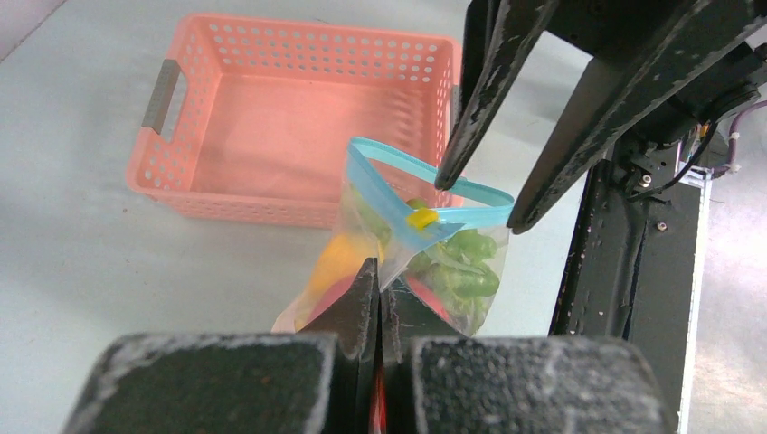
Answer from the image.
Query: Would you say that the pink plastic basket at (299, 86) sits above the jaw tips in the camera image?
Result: Yes.
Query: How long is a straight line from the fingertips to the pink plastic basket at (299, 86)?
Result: It measures 38.6 centimeters.
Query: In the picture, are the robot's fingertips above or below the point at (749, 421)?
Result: The robot's fingertips appear above the point at (749, 421) in the picture.
